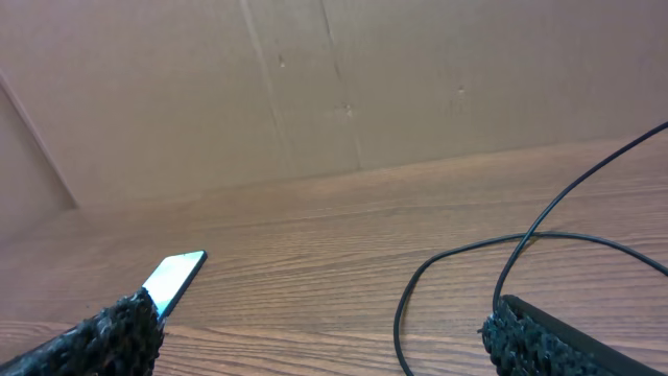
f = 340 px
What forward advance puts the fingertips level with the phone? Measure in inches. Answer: 11.7 inches
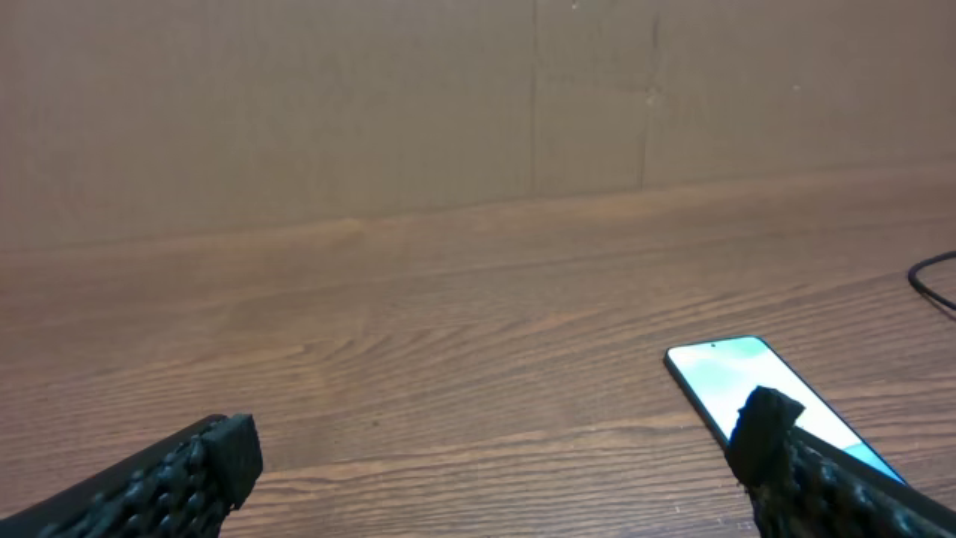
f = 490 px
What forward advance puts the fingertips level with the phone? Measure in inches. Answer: 7.9 inches
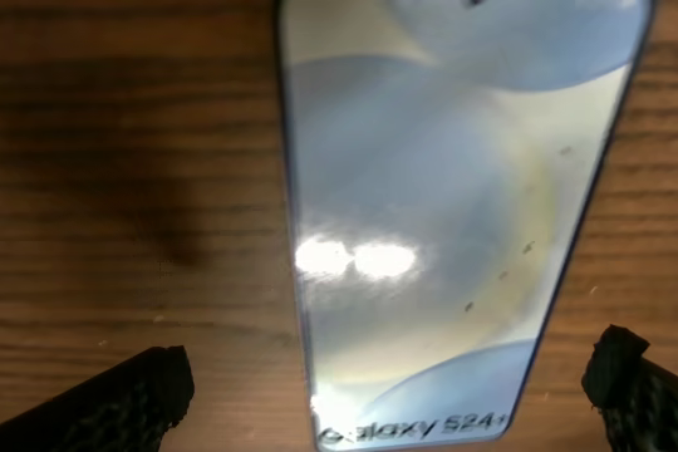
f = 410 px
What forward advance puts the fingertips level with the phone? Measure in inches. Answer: 0.8 inches
